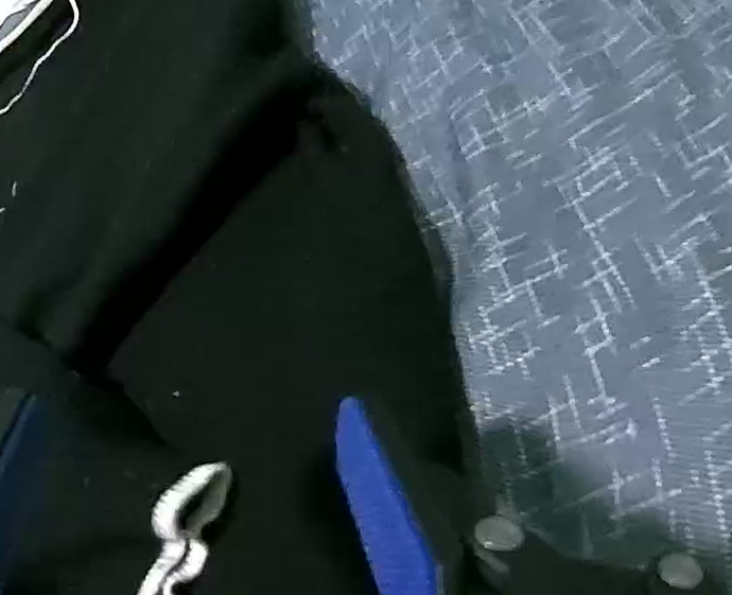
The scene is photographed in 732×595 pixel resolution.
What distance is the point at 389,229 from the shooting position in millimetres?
189

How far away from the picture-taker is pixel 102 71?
1.013 ft

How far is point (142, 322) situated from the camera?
224mm

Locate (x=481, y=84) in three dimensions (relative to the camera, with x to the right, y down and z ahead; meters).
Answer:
(0.038, -0.065, 0.195)

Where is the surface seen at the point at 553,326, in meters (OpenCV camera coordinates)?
(0.047, 0.008, 0.159)

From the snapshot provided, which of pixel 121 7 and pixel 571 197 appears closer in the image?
pixel 571 197

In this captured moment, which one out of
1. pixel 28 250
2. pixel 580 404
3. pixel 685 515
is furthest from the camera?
pixel 28 250

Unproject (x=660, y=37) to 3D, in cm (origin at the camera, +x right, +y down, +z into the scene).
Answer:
(8.8, -6.9, 16.3)

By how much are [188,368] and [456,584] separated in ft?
0.480

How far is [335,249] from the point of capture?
7.64 inches

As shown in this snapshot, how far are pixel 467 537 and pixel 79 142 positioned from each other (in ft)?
0.929

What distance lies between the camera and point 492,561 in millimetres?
78

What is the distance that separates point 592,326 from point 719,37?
0.087 m

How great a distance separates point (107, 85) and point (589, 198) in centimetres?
24.7

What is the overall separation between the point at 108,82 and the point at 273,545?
0.249 metres

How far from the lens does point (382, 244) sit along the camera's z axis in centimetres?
18.8

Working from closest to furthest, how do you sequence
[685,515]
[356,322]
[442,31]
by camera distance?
1. [685,515]
2. [356,322]
3. [442,31]

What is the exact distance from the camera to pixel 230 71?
0.759ft

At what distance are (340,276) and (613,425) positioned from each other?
0.089 meters

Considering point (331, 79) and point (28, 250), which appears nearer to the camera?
point (331, 79)

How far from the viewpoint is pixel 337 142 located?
0.210 meters

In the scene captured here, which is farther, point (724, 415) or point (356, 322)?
point (356, 322)

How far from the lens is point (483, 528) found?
0.085 m
